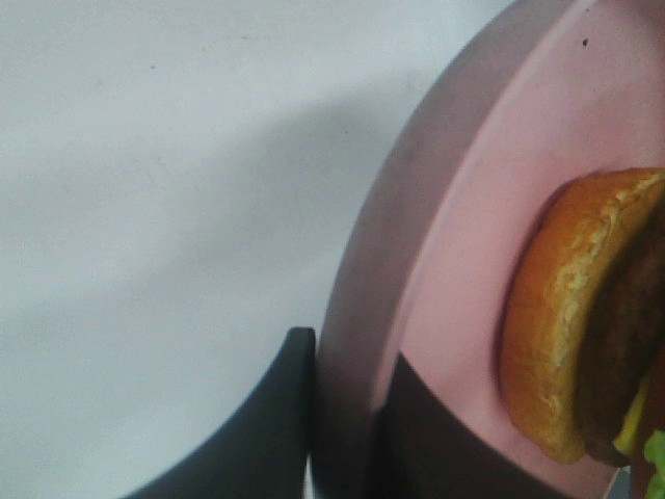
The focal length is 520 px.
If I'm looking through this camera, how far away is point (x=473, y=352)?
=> 5.5 inches
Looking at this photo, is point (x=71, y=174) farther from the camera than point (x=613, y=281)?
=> Yes
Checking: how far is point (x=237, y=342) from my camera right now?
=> 11.8 inches
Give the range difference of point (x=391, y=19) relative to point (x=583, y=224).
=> 7.1 inches
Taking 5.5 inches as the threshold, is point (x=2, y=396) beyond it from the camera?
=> Yes
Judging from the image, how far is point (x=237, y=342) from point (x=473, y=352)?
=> 7.4 inches
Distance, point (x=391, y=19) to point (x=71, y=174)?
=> 8.0 inches
